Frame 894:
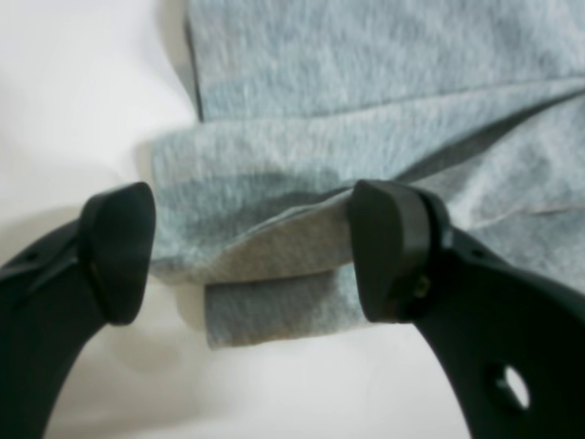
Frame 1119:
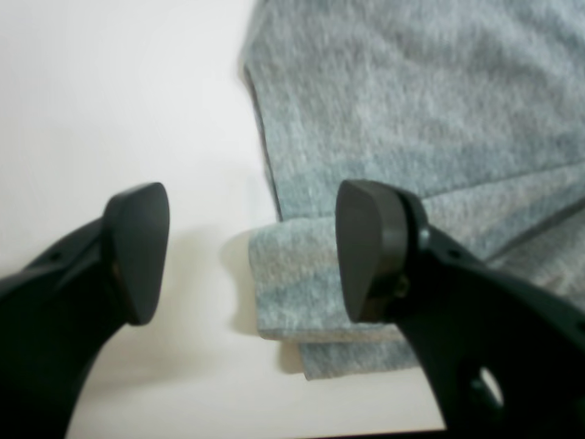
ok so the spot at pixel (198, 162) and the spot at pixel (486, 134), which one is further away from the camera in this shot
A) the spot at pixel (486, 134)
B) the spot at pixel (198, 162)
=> B
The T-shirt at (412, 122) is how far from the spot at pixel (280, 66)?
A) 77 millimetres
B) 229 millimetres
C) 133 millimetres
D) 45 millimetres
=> A
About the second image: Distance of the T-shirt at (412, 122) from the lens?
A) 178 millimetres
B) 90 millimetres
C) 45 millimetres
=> A
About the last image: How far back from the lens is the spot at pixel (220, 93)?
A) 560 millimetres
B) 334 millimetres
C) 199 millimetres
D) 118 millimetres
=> C
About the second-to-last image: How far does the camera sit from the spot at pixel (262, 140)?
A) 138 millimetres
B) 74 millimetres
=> A
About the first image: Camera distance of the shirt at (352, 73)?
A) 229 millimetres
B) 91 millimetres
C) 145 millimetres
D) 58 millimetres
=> C
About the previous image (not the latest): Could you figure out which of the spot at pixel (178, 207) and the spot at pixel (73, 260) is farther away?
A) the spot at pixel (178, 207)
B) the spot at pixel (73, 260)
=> A
